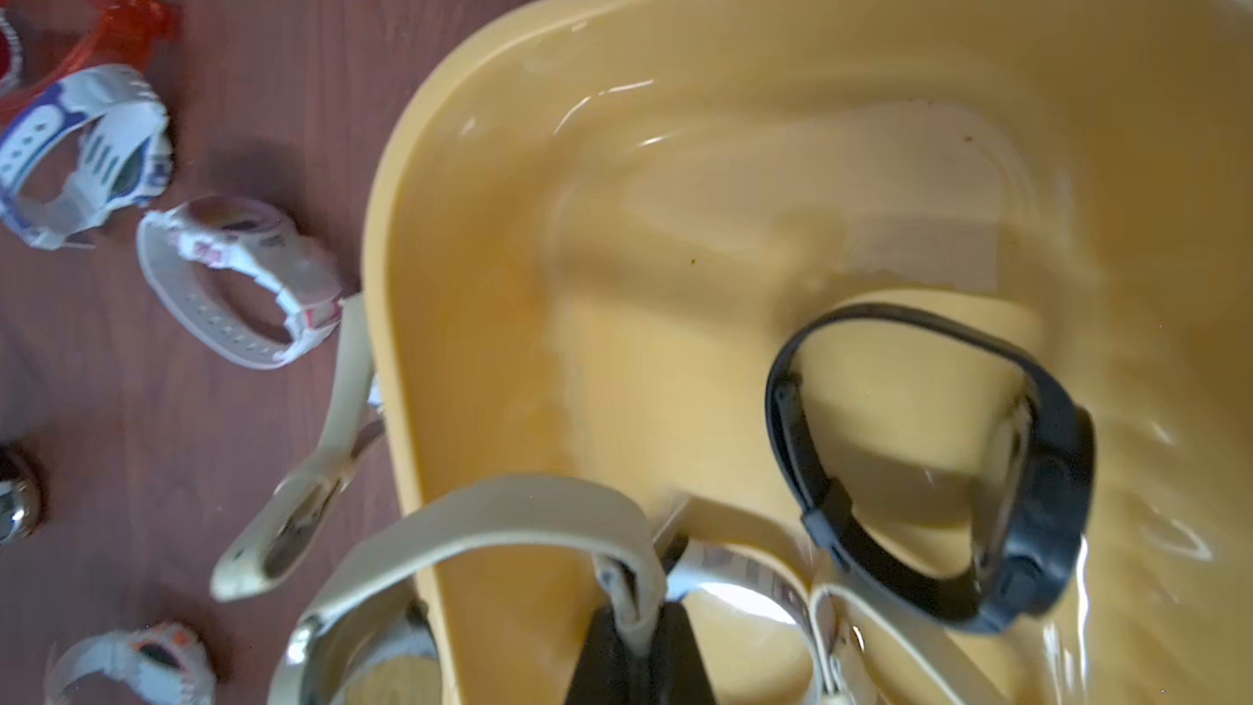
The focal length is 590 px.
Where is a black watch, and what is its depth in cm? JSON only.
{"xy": [1016, 576], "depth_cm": 11.9}
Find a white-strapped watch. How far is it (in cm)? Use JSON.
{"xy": [104, 102], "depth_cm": 18.7}
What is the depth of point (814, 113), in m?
0.154
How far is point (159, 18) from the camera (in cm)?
20.0
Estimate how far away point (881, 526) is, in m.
0.166
